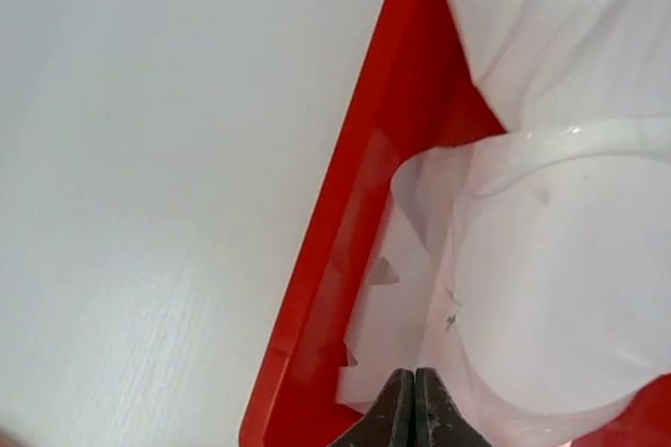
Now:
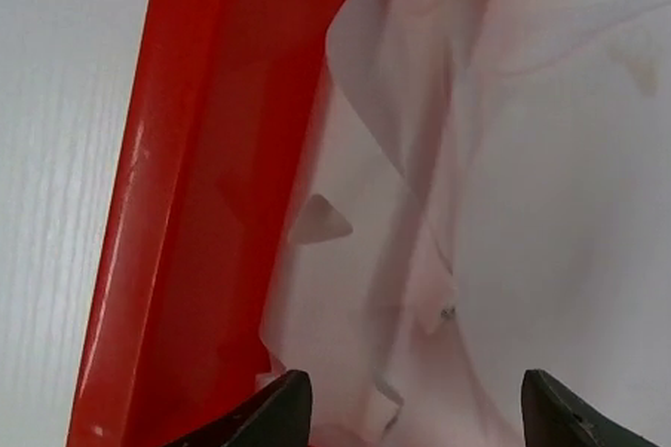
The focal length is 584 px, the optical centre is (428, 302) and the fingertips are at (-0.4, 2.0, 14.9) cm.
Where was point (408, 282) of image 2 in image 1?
[429, 310]
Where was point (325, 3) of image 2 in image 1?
[390, 167]
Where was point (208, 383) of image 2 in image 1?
[311, 373]
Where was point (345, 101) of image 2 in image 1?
[400, 211]
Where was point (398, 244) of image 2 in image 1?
[423, 284]
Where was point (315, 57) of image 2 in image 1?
[384, 191]
